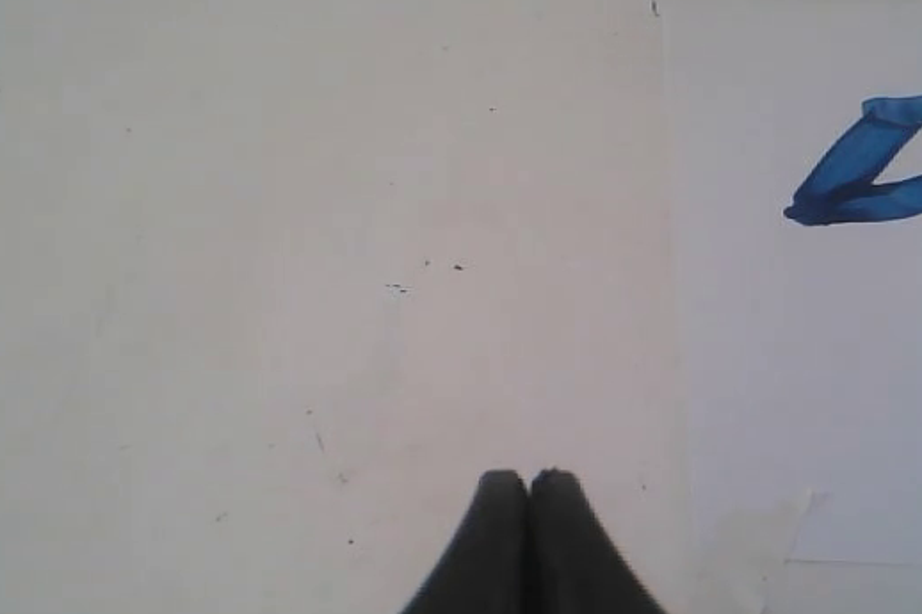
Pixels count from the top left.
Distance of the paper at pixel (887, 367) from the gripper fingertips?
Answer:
I estimate 20.2 centimeters.
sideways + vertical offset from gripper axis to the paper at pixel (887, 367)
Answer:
Move 11.8 centimeters right and 4.7 centimeters down.
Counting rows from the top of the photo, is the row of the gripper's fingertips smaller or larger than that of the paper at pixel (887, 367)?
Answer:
The row number is larger for the gripper's fingertips.
